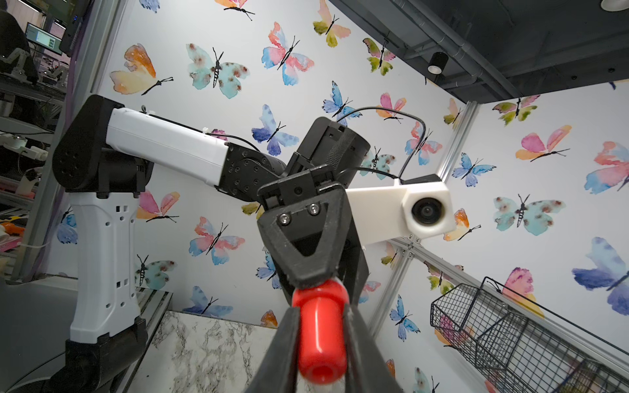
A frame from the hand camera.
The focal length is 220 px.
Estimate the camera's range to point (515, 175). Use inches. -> About 25.0 in from the camera.
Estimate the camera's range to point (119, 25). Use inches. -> About 18.9 in from the camera.
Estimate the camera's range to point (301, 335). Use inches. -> About 3.2 in from the camera.
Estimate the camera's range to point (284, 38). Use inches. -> About 24.3 in from the camera.
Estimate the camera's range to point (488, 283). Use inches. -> About 23.5 in from the camera.
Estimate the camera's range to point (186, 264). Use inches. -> About 25.6 in from the camera.
